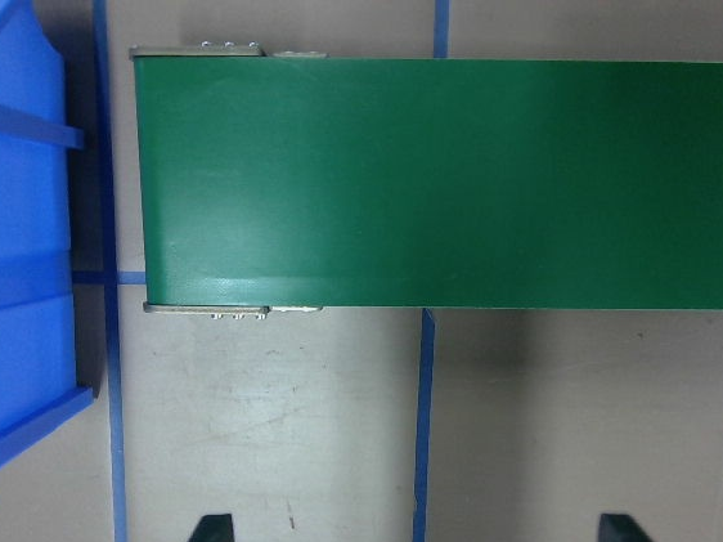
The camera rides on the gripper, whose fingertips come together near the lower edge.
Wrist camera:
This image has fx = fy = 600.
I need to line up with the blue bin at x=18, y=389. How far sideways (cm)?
24.1 centimetres left
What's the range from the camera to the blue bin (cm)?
37.9 centimetres
